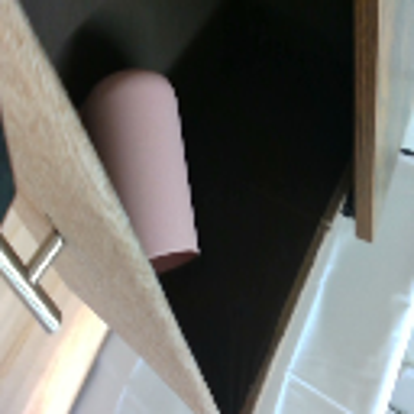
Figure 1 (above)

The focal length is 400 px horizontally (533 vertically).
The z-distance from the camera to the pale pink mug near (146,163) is twenty-nine centimetres.
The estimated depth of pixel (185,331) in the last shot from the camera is thirty-one centimetres.
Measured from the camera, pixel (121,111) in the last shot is twenty-nine centimetres away.
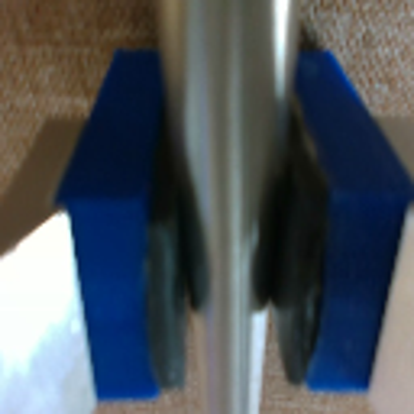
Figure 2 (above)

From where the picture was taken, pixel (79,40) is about nine centimetres away.
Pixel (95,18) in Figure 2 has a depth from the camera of eight centimetres.
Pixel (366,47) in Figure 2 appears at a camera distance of nine centimetres.
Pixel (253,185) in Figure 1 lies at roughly thirty-five centimetres from the camera.
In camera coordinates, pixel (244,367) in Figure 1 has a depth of twenty-nine centimetres.
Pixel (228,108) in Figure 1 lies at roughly forty centimetres from the camera.
